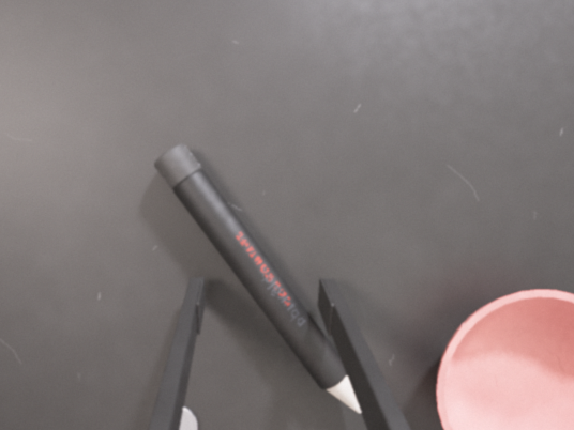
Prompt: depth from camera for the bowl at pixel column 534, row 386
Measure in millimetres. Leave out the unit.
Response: 195

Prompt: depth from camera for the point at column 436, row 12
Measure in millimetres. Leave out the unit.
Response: 186

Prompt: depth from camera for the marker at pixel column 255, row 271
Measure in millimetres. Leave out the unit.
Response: 163

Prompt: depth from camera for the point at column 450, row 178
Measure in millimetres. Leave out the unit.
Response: 190

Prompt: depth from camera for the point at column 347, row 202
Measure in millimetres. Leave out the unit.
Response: 183

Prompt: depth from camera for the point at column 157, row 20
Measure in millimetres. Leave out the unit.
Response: 169

